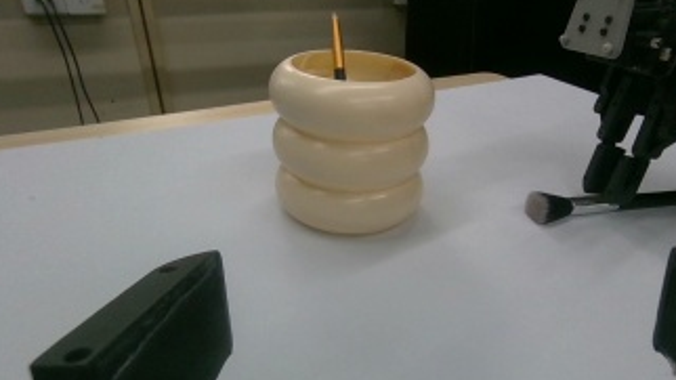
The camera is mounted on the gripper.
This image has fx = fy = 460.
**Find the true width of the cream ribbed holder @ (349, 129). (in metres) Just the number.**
0.096

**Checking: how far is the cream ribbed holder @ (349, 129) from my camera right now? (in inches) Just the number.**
10.0

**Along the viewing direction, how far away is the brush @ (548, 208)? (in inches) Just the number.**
12.9

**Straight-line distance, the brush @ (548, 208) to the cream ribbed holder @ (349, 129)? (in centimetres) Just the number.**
16.0

